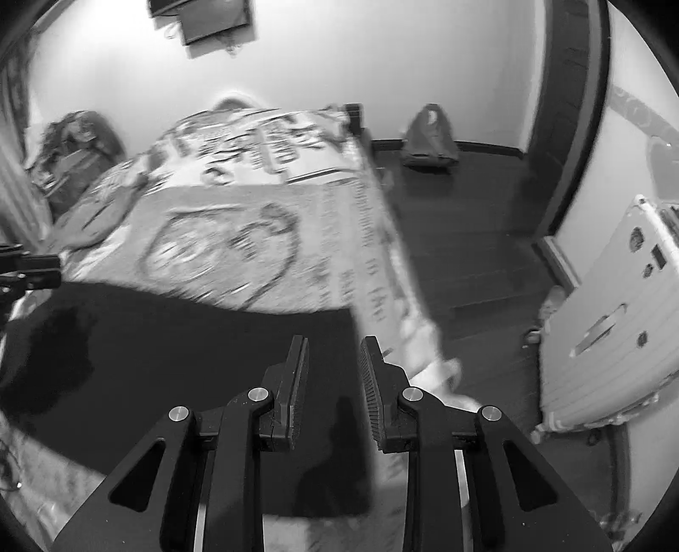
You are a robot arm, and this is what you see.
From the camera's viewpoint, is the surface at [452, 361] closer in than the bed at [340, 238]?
yes

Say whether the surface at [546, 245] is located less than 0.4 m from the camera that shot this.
no

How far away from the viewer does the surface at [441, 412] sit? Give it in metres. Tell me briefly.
Roughly 0.064 m from the viewpoint.

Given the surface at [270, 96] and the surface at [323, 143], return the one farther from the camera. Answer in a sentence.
The more distant is the surface at [270, 96].

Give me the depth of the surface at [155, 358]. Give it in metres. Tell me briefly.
0.181 m from the camera.

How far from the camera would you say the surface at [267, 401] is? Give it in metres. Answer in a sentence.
Its depth is about 0.070 m.

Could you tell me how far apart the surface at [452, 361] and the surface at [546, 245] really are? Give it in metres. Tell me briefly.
Estimated: 1.039 m.

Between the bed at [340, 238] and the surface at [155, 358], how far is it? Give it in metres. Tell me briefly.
approx 0.250 m

